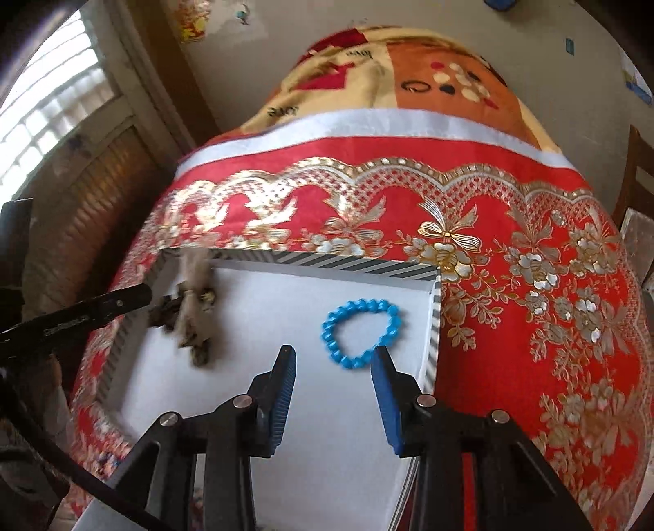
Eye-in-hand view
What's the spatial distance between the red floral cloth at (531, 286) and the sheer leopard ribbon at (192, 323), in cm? 33.0 centimetres.
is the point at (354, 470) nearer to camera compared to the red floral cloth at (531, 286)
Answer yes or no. Yes.
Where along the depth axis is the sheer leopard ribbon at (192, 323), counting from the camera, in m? 0.213 metres.
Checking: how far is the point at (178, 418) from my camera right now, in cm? 6.4 centimetres.
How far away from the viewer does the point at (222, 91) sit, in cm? 51.7 centimetres.
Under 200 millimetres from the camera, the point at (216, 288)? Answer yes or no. No.
